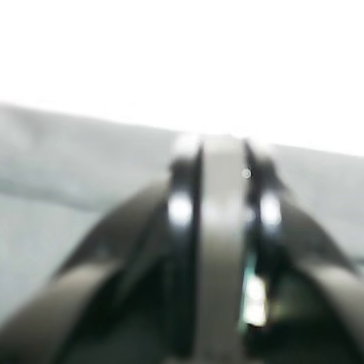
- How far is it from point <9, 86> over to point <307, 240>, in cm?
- Somewhere around 13.9 centimeters.
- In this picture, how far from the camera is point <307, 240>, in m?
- Roughly 0.089 meters from the viewpoint.
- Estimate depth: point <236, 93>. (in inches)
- Depth: 7.0 inches.
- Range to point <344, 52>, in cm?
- Point <344, 52> sits about 17.3 centimeters away.
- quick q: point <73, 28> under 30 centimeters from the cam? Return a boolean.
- true
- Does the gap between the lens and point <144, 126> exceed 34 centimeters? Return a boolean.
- false
